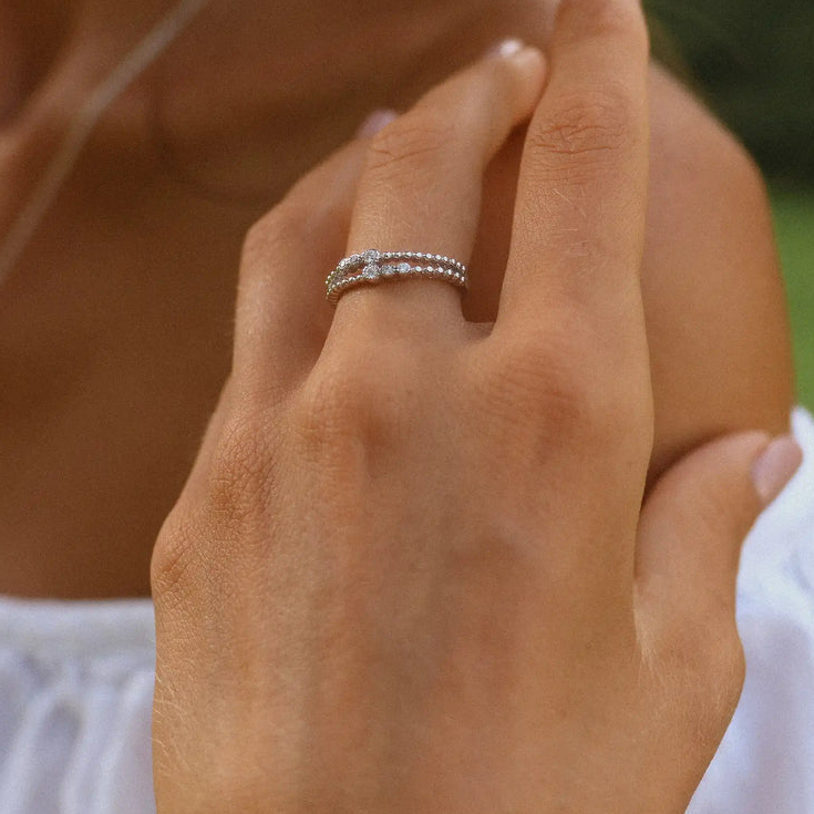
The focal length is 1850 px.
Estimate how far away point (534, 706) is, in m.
0.225
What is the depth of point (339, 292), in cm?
25.2
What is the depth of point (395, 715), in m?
0.225
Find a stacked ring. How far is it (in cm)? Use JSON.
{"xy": [392, 270], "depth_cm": 24.6}
